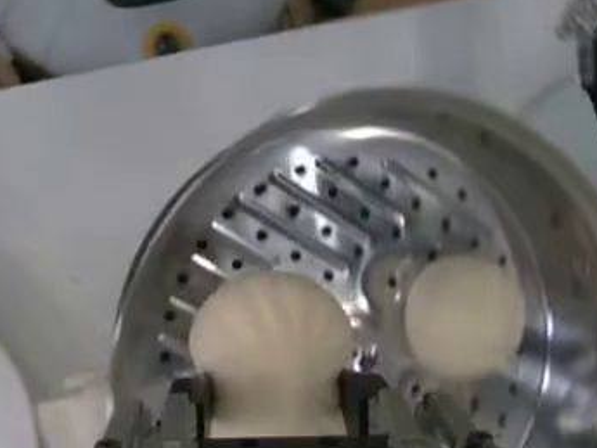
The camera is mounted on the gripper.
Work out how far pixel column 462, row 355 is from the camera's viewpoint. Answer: about 0.344 meters
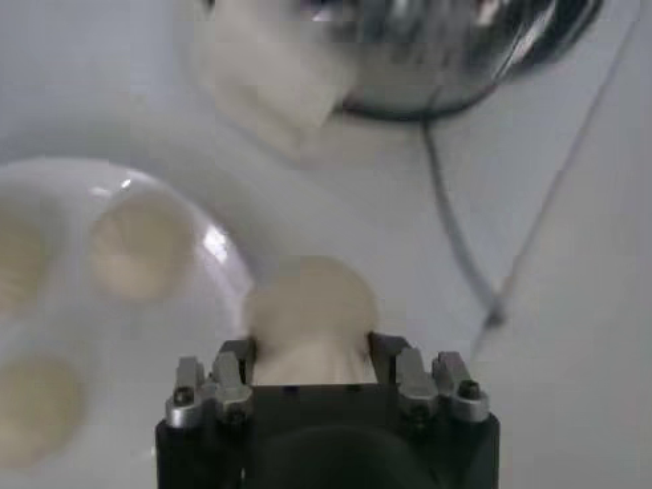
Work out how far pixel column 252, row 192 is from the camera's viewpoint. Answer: about 0.425 meters
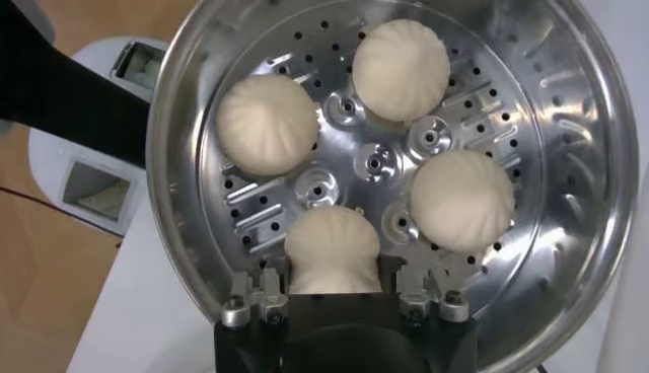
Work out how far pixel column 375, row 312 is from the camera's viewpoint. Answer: about 0.144 meters
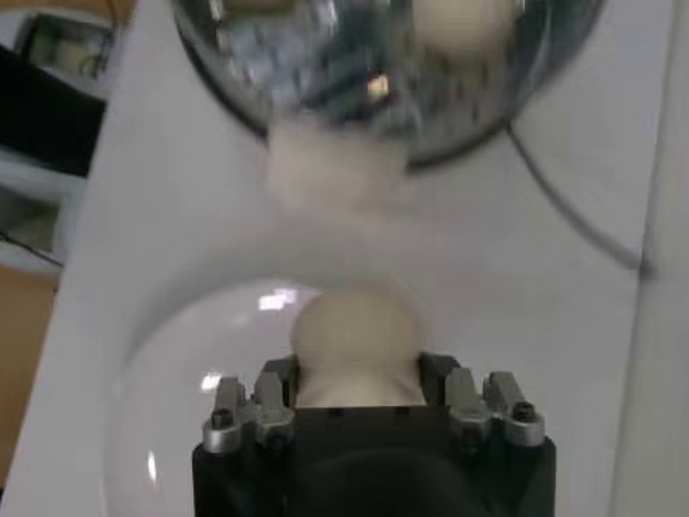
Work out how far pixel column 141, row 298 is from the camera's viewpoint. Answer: about 0.460 meters
